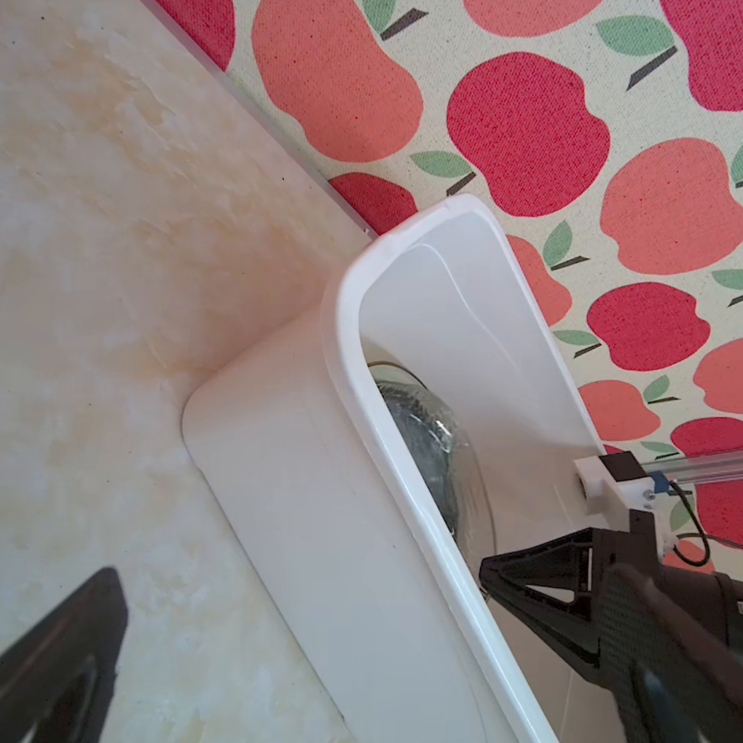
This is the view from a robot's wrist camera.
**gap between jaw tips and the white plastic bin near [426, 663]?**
The white plastic bin sits 8.2 inches from the gripper's fingertips.

